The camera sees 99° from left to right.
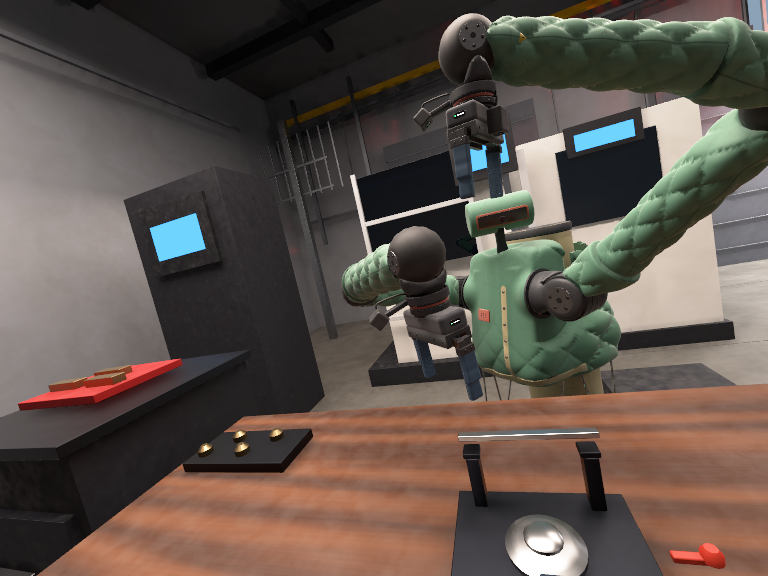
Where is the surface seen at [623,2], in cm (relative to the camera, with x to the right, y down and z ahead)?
(356.9, -425.5, 491.5)

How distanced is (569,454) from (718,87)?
2.037 feet

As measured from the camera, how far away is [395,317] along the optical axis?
10.240 feet

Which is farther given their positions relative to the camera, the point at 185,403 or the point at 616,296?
the point at 616,296

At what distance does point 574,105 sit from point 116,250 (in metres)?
6.721

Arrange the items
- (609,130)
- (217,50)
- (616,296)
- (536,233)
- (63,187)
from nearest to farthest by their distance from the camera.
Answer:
(536,233) → (609,130) → (616,296) → (63,187) → (217,50)

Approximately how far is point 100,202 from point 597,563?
4749 mm

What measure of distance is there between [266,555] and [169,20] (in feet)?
20.146

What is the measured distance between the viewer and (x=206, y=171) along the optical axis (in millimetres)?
2507

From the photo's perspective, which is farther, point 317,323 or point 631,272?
point 317,323

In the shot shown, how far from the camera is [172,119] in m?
4.623

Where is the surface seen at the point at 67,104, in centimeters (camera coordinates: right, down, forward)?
(-328.7, -190.6, 342.6)

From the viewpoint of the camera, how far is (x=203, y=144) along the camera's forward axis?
5.081m

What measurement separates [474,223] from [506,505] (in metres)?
0.792

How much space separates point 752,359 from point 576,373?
2.319 m

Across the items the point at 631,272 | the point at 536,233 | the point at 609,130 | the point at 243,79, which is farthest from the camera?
the point at 243,79

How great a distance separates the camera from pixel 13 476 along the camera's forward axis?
0.815 m

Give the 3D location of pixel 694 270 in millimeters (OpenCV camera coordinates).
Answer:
(2529, -143, 2686)

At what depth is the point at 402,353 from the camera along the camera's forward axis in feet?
10.767

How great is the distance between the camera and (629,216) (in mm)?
721

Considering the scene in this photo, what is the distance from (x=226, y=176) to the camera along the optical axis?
2.586 meters

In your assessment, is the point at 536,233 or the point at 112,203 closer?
the point at 536,233

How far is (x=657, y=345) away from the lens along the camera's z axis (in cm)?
281.8
